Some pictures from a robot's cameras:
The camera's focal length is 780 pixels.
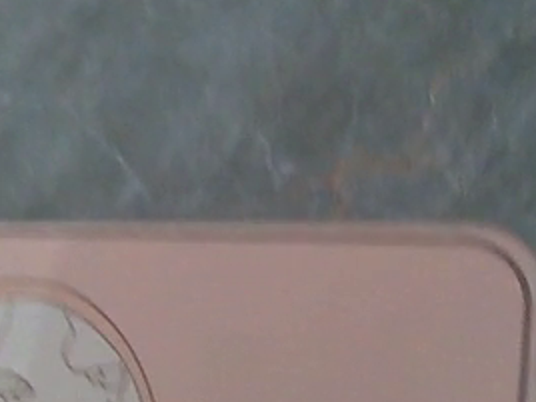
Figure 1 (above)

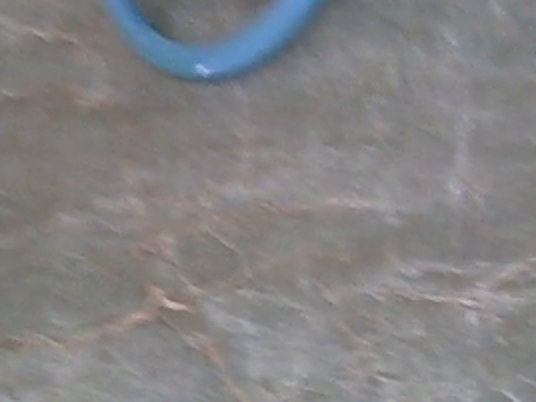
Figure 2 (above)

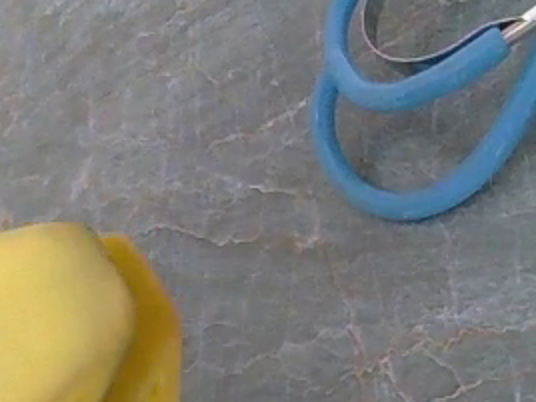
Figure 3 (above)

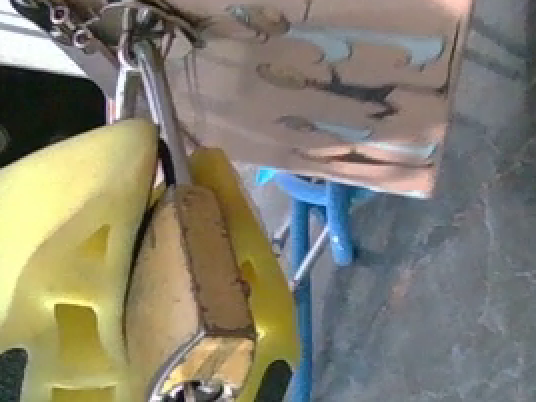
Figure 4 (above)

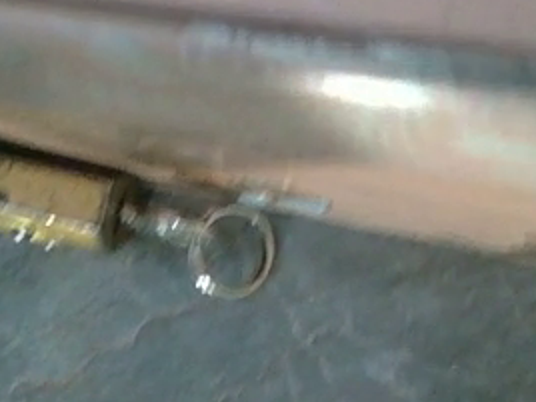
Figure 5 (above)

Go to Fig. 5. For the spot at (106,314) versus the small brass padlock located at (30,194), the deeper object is the spot at (106,314).
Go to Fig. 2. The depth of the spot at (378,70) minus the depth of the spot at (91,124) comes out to -46 millimetres.
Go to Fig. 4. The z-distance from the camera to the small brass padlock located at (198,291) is 100 millimetres.
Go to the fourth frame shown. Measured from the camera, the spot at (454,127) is 280 millimetres away.
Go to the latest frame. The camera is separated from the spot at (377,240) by 127 millimetres.
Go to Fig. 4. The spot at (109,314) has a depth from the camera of 115 millimetres.
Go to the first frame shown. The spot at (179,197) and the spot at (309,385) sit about 155 millimetres from each other.
